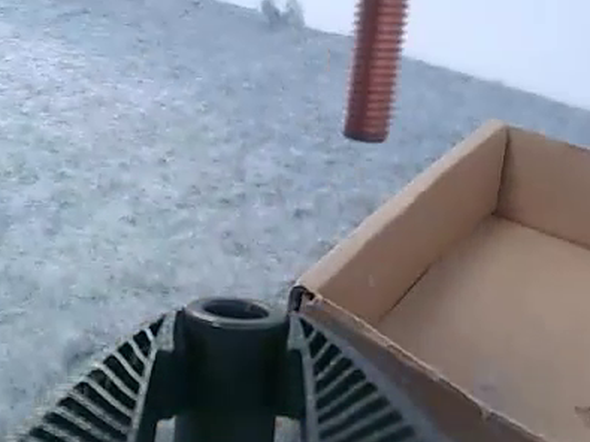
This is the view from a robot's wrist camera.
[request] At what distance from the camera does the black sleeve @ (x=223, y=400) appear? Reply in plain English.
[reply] The camera sees the black sleeve @ (x=223, y=400) at a depth of 5 inches.
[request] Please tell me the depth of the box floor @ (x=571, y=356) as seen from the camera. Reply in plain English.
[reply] The box floor @ (x=571, y=356) sits 9 inches from the camera.
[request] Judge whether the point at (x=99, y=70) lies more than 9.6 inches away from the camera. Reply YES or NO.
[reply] YES
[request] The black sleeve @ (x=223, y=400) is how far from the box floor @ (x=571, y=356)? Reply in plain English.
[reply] As the crow flies, the box floor @ (x=571, y=356) to the black sleeve @ (x=223, y=400) is 6 inches.
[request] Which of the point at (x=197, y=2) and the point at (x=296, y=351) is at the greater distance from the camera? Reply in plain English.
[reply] Of the point at (x=197, y=2) and the point at (x=296, y=351), the one farther from the camera is the point at (x=197, y=2).
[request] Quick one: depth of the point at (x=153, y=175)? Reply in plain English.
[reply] Measured from the camera, the point at (x=153, y=175) is 11 inches away.
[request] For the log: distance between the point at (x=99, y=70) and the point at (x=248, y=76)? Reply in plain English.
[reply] A string stretched from the point at (x=99, y=70) to the point at (x=248, y=76) would measure 3 inches.
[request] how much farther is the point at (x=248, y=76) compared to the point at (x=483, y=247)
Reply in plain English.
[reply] The distance from the camera to the point at (x=248, y=76) exceeds that to the point at (x=483, y=247) by 5 inches.
